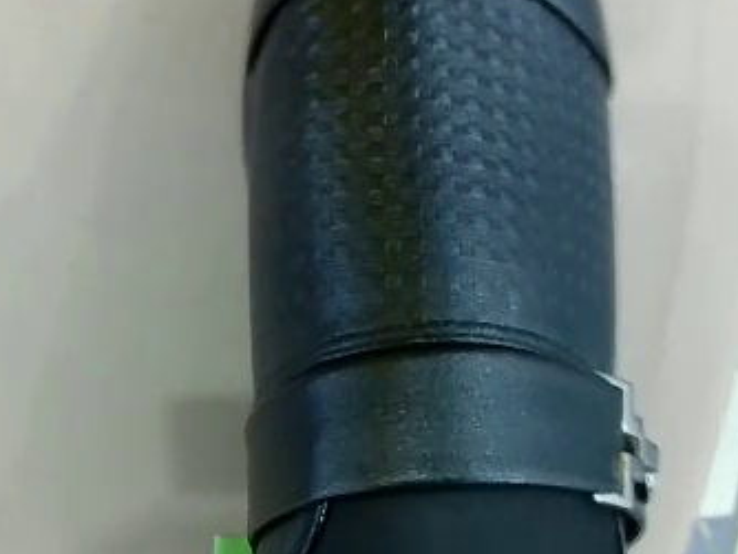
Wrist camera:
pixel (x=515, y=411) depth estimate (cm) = 11.7
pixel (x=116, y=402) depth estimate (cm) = 19.7
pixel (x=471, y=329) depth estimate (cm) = 12.6
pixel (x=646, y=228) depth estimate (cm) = 20.8
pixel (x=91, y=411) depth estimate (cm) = 19.6
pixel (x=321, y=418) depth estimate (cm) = 11.8
